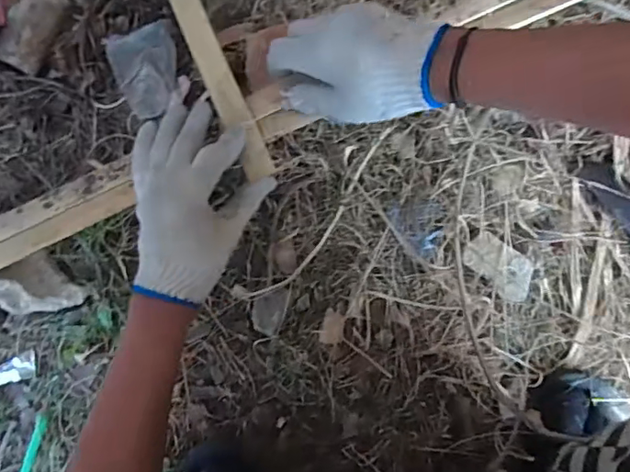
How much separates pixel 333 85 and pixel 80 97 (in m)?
0.293

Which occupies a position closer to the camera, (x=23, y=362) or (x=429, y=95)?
(x=429, y=95)

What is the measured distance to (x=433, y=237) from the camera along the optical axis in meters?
0.517

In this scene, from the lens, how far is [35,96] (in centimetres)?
54.7

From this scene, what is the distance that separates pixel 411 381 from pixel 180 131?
12.75 inches

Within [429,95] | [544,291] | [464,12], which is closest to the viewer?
[429,95]

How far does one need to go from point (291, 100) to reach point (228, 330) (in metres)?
0.236

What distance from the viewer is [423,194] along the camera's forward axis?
522mm

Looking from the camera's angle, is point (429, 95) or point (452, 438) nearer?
point (429, 95)

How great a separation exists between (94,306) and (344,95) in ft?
1.065

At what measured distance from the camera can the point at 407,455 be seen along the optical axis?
0.512 metres

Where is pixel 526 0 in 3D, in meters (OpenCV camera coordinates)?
(0.188, -0.210, 0.477)

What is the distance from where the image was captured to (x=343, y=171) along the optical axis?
1.713 feet

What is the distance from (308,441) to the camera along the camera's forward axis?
1.714ft

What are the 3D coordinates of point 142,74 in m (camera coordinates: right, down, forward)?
(-0.175, -0.163, 0.518)

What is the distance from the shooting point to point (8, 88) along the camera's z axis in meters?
0.560

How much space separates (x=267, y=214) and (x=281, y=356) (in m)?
0.144

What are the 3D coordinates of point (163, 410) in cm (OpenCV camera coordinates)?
(-12.2, 14.1, 41.7)

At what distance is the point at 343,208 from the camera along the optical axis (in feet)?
1.682

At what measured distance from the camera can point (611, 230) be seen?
0.512 metres

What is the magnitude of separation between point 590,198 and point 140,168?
16.78 inches

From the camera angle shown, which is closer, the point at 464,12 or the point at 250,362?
the point at 464,12

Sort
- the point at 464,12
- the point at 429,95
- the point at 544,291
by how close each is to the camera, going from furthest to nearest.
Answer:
the point at 544,291, the point at 464,12, the point at 429,95
